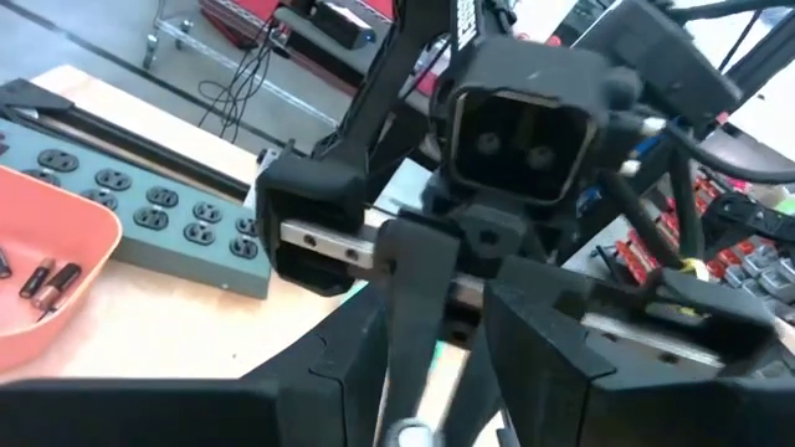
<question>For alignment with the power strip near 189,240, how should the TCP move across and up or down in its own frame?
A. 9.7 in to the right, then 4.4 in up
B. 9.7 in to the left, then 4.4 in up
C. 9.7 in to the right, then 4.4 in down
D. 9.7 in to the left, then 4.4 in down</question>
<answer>D</answer>
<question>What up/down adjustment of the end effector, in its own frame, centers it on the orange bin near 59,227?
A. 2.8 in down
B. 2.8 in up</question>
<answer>A</answer>
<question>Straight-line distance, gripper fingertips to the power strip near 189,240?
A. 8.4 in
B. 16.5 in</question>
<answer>B</answer>
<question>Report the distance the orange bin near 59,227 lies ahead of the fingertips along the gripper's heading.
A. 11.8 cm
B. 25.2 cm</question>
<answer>B</answer>
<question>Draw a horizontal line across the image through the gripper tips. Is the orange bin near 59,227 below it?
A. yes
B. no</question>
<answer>B</answer>
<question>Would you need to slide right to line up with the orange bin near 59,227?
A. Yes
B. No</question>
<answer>B</answer>
